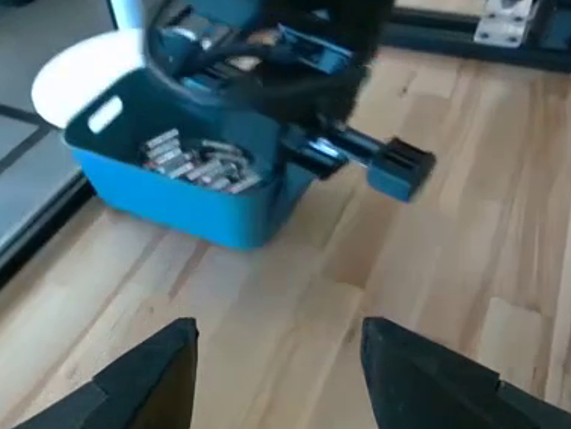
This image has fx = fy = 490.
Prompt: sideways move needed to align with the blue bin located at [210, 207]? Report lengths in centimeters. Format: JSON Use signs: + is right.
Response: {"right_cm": -3.5}

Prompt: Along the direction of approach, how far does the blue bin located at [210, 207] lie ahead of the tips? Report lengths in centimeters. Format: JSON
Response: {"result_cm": 26.1}

